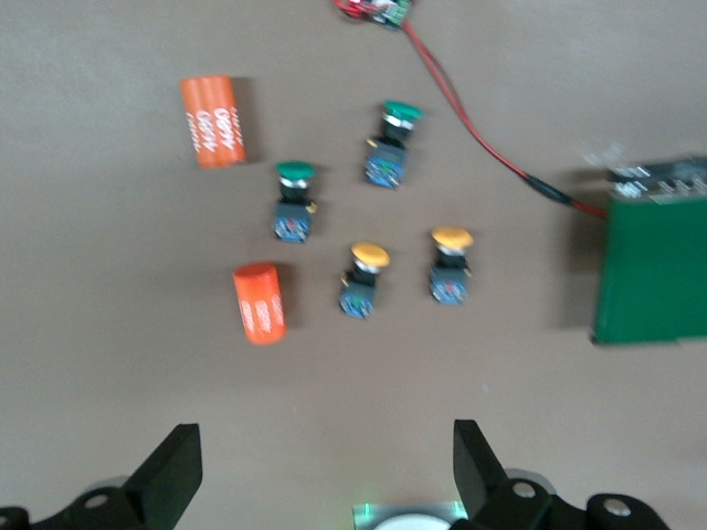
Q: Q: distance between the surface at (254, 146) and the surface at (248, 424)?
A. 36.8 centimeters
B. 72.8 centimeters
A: A
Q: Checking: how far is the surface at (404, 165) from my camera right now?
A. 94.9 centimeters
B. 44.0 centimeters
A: B
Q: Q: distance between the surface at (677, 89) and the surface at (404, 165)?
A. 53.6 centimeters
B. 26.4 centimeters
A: B
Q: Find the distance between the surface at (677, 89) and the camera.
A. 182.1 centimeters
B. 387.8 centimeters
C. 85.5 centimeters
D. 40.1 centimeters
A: D
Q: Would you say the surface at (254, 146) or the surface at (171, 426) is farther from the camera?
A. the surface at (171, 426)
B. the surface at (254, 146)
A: A
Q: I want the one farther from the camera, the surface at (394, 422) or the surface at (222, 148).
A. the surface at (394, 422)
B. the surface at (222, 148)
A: A
